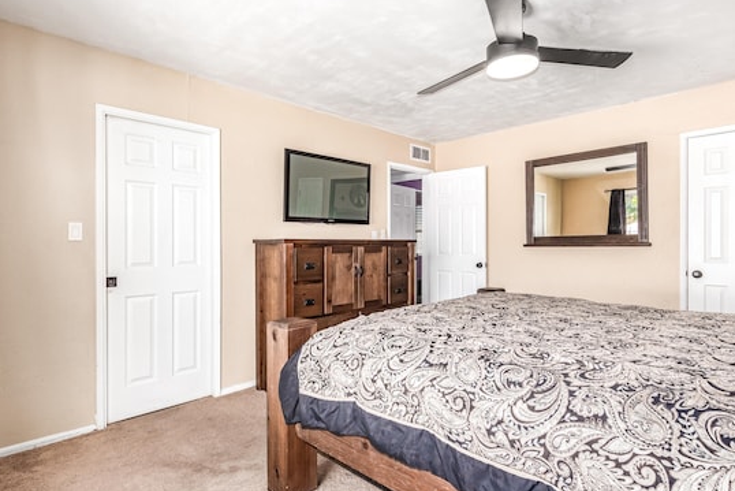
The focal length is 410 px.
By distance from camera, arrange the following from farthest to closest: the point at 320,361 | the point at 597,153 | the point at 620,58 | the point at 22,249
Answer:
1. the point at 597,153
2. the point at 22,249
3. the point at 620,58
4. the point at 320,361

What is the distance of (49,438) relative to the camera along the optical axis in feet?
8.15

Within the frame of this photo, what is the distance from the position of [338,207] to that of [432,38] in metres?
1.89

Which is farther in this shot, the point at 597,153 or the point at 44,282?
the point at 597,153

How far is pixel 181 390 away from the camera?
3.10m

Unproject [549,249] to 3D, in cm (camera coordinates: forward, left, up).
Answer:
(418, -185, -4)

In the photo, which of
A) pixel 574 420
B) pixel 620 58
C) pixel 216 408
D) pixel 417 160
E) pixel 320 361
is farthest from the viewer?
pixel 417 160

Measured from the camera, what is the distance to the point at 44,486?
2.03 metres

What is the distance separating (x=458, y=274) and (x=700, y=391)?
152 inches

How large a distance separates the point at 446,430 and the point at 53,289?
2493 millimetres

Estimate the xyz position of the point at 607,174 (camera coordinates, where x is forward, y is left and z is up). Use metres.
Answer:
(3.82, -2.23, 0.66)

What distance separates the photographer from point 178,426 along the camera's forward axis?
8.89 feet

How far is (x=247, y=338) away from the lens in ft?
11.3

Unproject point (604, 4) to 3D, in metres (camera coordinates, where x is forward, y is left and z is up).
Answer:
(2.15, -1.24, 1.26)

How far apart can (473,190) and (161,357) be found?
3.49 metres

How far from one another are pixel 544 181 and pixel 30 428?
4.48 metres

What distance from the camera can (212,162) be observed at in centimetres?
326

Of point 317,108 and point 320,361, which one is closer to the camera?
point 320,361

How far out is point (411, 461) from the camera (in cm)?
130

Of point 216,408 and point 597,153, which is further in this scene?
point 597,153

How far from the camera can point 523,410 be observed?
1.09 m

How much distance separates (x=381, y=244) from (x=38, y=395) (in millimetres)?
2631

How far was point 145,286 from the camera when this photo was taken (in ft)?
9.64
